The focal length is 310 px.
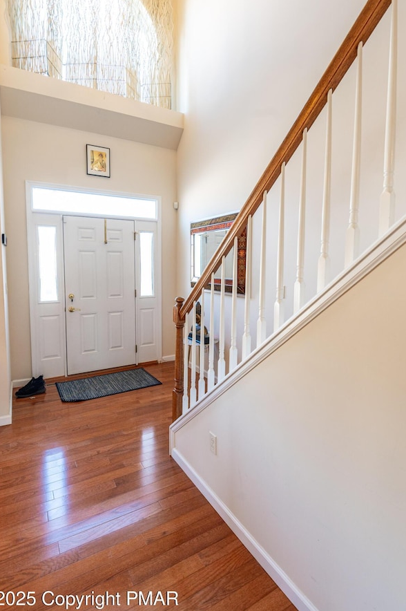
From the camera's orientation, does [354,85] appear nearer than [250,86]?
Yes

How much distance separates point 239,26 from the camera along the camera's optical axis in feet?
9.79

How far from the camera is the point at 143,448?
8.29 ft

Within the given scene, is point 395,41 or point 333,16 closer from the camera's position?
point 395,41

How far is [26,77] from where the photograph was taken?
3202 millimetres

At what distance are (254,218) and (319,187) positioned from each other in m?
0.64

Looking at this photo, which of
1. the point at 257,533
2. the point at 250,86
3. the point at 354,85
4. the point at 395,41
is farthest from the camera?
the point at 250,86

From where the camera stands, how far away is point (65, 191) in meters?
3.77

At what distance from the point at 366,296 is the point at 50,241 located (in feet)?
12.2

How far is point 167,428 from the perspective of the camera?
286cm

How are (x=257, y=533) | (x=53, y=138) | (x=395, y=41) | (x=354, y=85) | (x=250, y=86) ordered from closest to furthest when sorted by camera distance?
(x=395, y=41), (x=257, y=533), (x=354, y=85), (x=250, y=86), (x=53, y=138)

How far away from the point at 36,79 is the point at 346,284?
3.98 meters

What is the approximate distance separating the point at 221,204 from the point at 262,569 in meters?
3.08

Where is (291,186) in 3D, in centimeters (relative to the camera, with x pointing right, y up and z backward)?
(71, 97, -248)

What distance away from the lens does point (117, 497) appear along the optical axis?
2.00 metres

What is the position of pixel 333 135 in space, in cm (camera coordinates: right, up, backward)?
(90, 118, -212)

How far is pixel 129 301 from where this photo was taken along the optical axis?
431 centimetres

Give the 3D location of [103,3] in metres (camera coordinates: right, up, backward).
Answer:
(-1.22, 3.72, -3.67)

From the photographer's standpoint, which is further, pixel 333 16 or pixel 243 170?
pixel 243 170

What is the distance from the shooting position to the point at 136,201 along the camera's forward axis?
167 inches

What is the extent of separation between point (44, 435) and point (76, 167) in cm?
305

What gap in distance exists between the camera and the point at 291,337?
1.29 m

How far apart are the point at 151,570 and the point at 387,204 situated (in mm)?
1891
